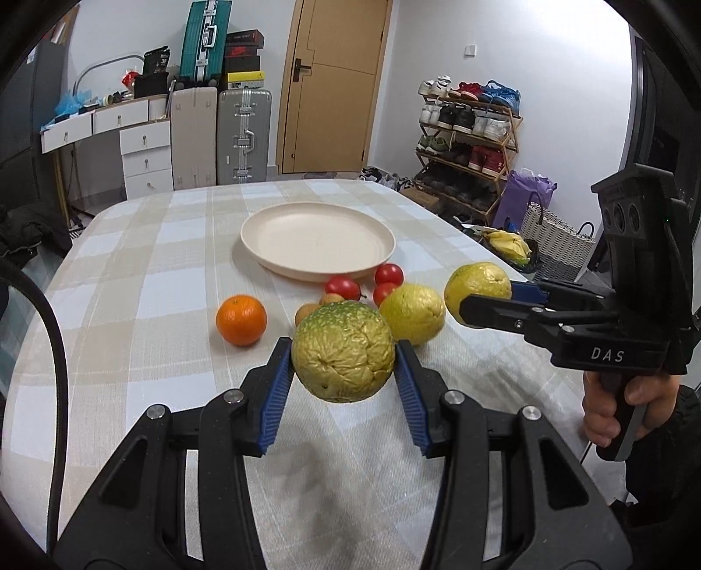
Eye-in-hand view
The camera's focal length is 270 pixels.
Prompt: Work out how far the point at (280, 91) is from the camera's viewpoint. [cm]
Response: 206.5 cm

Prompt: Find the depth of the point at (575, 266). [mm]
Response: 930 mm

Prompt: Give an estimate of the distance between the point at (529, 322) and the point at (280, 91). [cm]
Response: 272.4 cm

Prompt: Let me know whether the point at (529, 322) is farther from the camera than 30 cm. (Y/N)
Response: N

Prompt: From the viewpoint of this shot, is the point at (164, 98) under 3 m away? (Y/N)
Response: Y

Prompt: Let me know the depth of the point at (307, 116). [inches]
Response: 92.2 in

